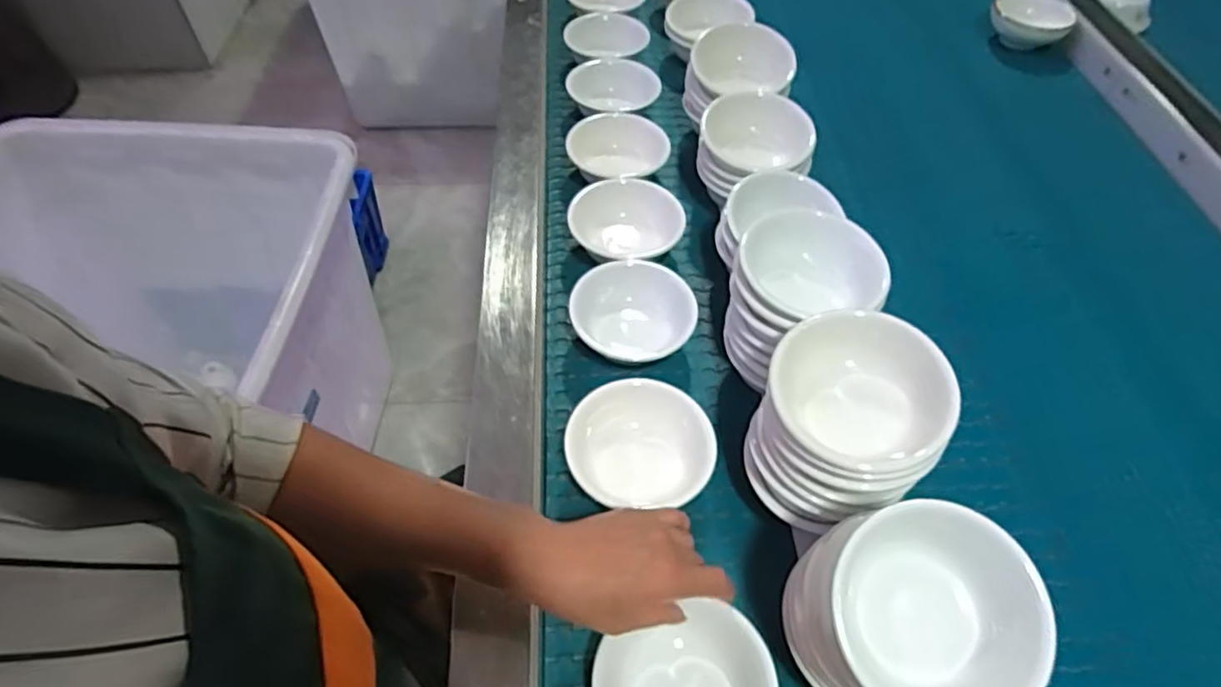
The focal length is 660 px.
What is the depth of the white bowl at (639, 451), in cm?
53.0
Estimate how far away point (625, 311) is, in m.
0.57
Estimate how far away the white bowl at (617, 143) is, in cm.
74.7
